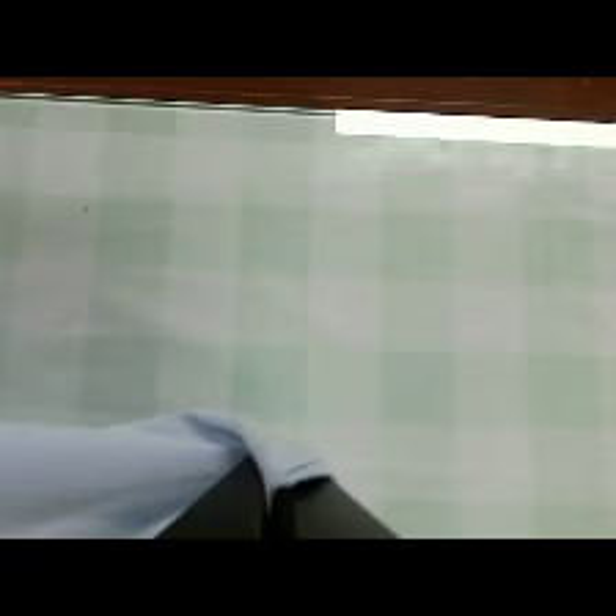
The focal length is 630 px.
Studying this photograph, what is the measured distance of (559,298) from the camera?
352mm

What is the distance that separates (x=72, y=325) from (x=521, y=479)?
24.7 centimetres

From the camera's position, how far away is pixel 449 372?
338 mm

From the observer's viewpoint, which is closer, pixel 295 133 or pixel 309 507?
pixel 309 507

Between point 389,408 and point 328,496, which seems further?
point 389,408

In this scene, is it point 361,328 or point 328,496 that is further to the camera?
point 361,328

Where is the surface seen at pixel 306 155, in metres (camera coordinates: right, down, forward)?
(0.023, -0.108, 0.362)

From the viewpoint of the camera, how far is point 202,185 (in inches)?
13.95

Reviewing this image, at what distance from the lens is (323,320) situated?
0.341 metres

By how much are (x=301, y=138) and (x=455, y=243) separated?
0.349 ft

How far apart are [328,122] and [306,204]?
53mm

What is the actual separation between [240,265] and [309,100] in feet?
0.355

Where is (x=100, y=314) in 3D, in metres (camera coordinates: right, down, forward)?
(-0.089, -0.015, 0.335)

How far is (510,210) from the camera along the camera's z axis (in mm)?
362

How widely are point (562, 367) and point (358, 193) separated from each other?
14.7 cm

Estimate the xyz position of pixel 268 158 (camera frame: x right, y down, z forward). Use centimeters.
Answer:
(0.1, -10.6, 36.0)

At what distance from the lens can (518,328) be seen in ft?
1.136

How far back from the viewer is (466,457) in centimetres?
32.8

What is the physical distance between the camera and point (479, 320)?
0.346 metres

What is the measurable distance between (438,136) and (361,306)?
11.4 centimetres

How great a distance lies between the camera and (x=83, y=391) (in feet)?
1.067
